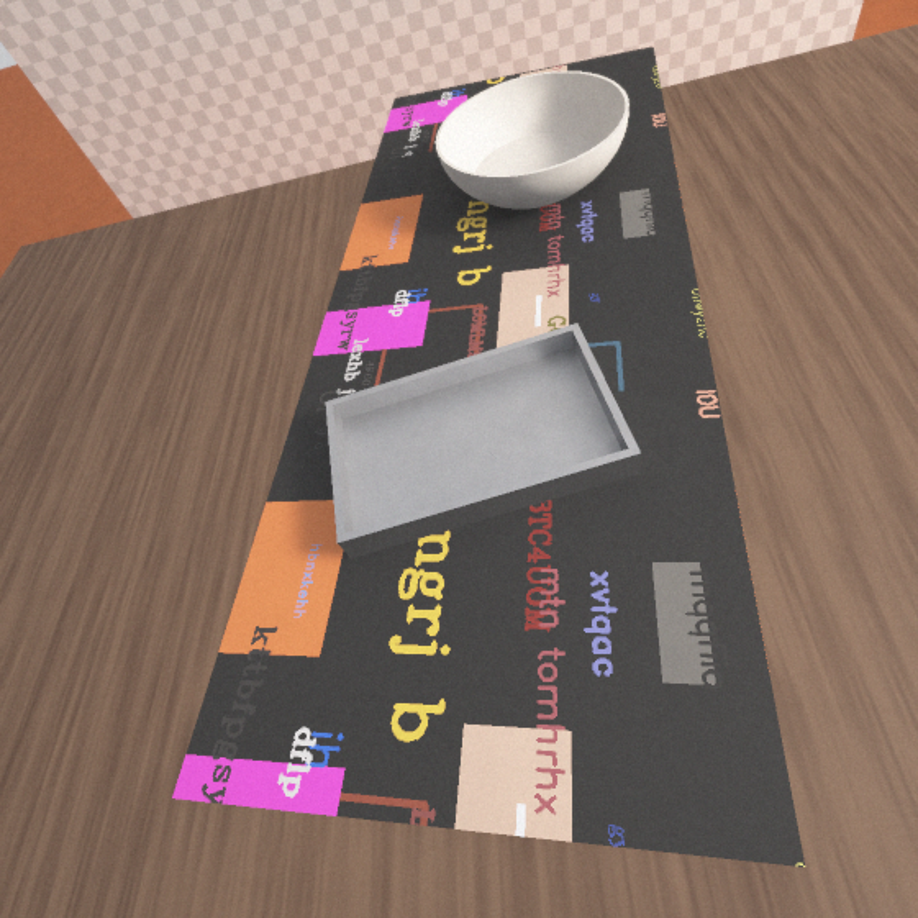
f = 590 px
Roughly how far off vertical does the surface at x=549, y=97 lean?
23 degrees
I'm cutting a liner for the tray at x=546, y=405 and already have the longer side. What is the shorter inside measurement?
3.2 in
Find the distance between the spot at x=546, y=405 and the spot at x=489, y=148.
10.0 in
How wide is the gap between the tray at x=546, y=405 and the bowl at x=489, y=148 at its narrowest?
4.4 in
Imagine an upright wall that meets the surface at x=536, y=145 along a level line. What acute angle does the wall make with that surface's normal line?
0 degrees
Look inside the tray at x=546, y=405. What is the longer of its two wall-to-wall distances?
5.3 in
